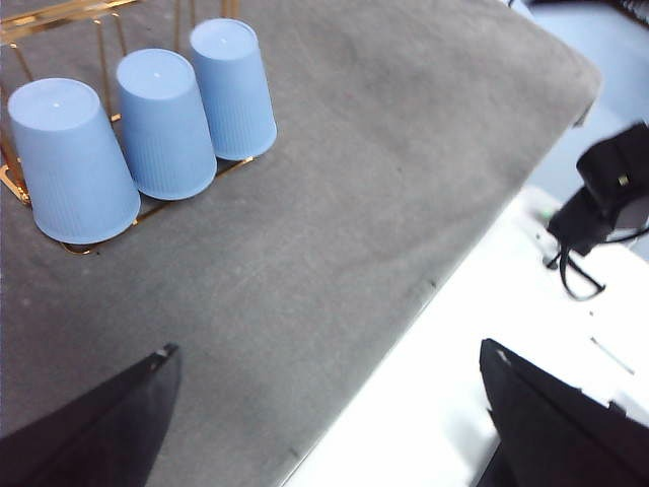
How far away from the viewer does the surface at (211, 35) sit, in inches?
Approx. 15.8 inches.

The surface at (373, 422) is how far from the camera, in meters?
Approx. 0.398 meters.

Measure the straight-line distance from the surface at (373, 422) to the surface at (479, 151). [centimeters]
Approx. 40.3 centimeters.

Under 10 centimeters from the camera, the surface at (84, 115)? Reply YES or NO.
NO.

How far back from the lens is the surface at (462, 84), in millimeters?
Approx. 712 millimeters.

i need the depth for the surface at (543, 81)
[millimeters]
Approx. 770 millimeters.

